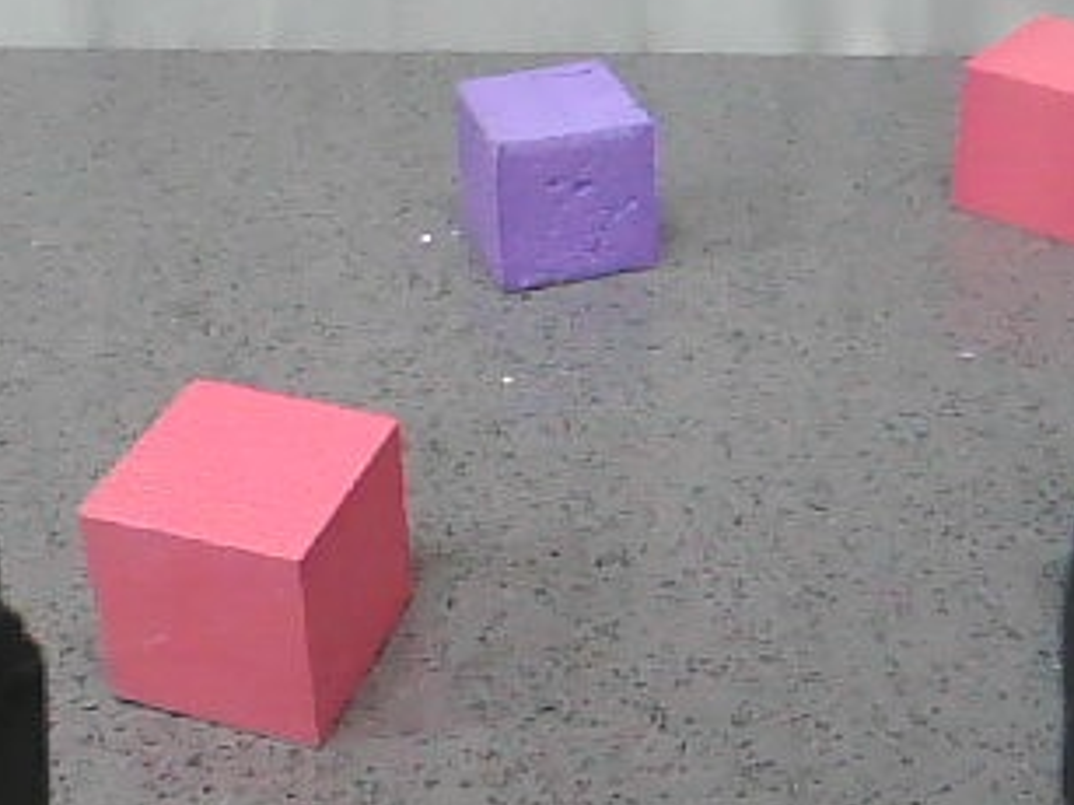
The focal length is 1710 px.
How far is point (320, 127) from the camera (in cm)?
74.0
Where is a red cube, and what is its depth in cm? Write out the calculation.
Location: (246, 530)
Endpoints: (211, 720), (277, 398)
Span in the image = sqrt((277 - 211)**2 + (720 - 398)**2) = 329 px
Physical span ~ 8.2 cm
Distance = focal length * physical span / span in the image = 1710 * 8.2 / 329 = 42.6 cm
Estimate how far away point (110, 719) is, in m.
0.438
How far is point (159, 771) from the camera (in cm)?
42.2
